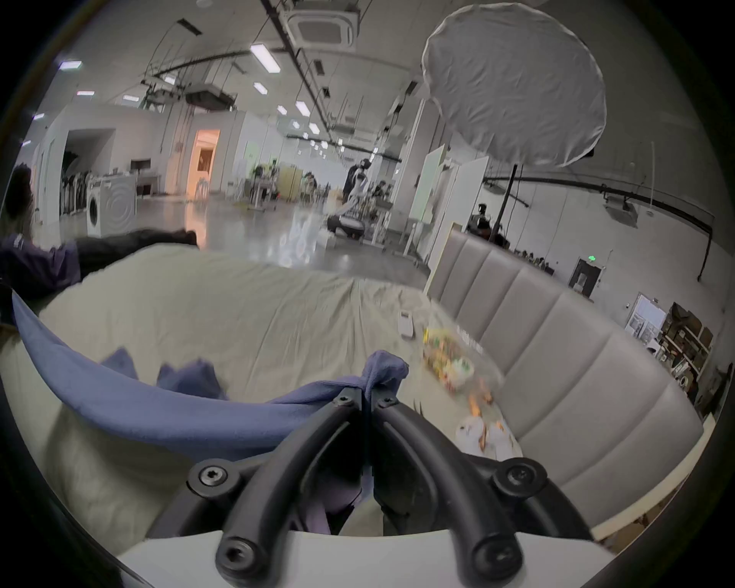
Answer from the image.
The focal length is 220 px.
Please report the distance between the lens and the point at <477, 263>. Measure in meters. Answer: 0.690 m
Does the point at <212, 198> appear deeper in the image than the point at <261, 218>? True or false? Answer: true
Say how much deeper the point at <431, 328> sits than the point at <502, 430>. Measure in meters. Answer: 0.186 m
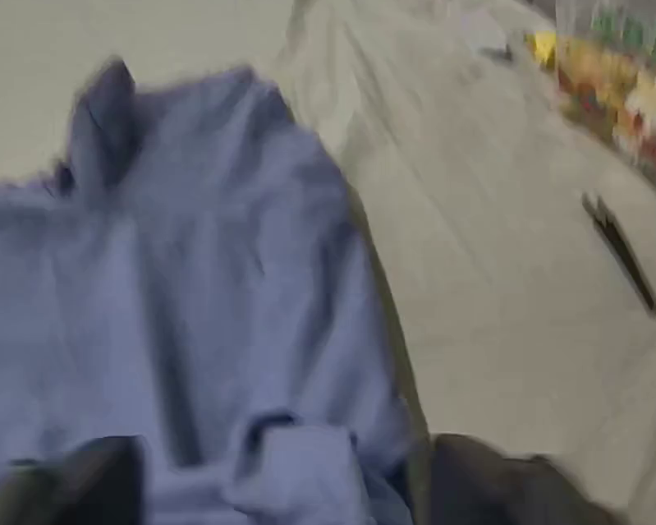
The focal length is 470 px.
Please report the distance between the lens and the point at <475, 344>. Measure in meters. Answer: 0.240 m
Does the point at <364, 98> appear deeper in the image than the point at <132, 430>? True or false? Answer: true
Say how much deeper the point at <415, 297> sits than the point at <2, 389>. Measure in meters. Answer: 0.070 m
